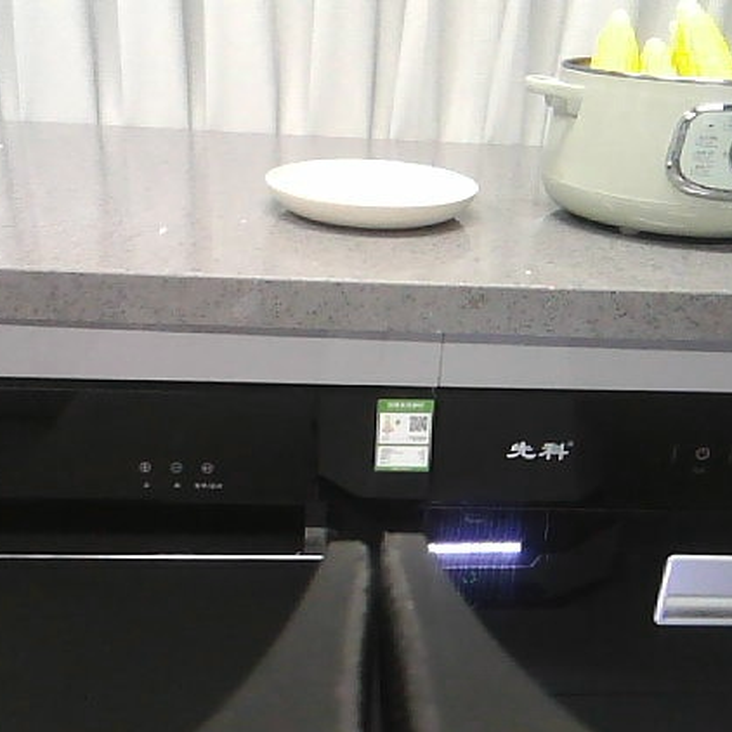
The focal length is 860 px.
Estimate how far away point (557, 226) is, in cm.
77.8
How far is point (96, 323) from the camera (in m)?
0.622
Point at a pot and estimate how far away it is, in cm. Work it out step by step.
Pixel: (692, 156)
Opposite edges: (682, 234), (690, 78)
Size in pixels = sqrt((690 - 682)^2 + (234 - 78)^2) = 156 px
Real size: about 12.3 cm
Distance = focal length * real size / size in pixels = 860 * 12.3 / 156 = 67.8 cm
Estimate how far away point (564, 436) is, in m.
0.685
